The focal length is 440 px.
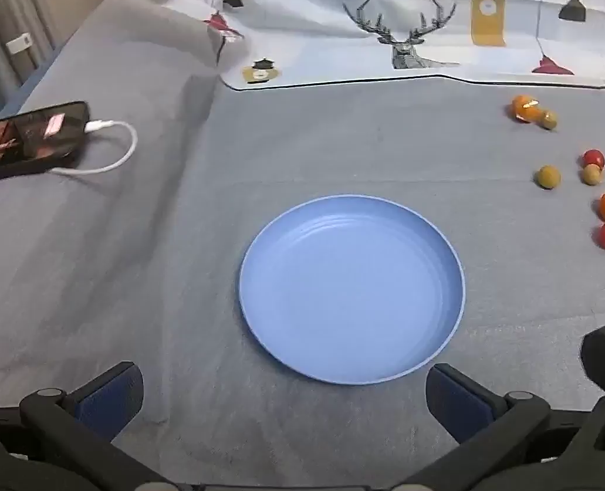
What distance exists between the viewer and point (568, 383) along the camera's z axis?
316 millimetres

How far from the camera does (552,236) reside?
1.364 ft

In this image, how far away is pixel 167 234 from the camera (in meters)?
0.427

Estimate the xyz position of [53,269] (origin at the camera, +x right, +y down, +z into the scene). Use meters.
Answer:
(-0.175, 0.016, 0.272)

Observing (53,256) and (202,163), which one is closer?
(53,256)

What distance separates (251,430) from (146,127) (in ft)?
0.959

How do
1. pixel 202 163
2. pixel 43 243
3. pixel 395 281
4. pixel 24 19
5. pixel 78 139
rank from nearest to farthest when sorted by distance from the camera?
pixel 43 243
pixel 78 139
pixel 395 281
pixel 202 163
pixel 24 19

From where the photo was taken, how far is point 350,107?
22.33 inches

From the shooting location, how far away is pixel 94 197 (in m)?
0.318

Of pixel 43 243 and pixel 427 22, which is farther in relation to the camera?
pixel 427 22

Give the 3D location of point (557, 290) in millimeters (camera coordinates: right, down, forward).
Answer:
(251, 42, 374)

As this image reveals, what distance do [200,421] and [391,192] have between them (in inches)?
12.00

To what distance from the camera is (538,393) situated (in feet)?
1.034

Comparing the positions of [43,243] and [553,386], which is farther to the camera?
[553,386]

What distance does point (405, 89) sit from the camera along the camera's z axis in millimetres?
587

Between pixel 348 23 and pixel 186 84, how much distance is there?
0.335m

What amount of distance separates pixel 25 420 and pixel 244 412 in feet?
0.883

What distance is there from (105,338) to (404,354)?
237mm

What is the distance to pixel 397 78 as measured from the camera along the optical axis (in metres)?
0.603

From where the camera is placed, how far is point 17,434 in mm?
77

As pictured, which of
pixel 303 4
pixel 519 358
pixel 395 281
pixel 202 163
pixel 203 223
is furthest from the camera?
pixel 303 4

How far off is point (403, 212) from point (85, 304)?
0.974 ft

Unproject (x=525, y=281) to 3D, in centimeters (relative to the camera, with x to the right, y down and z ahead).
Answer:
(21.7, 3.4, 38.5)
